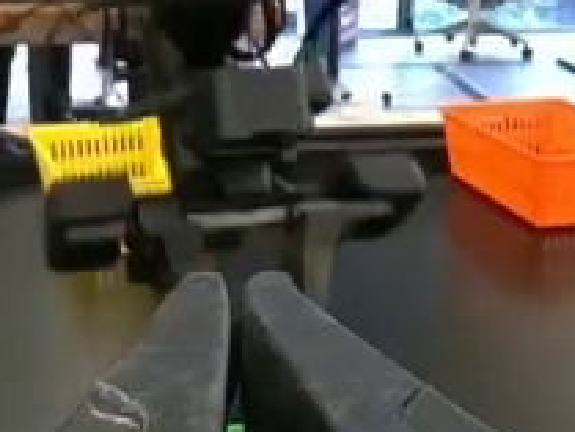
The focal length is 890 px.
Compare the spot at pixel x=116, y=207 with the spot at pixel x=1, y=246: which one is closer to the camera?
The spot at pixel x=116, y=207 is closer.
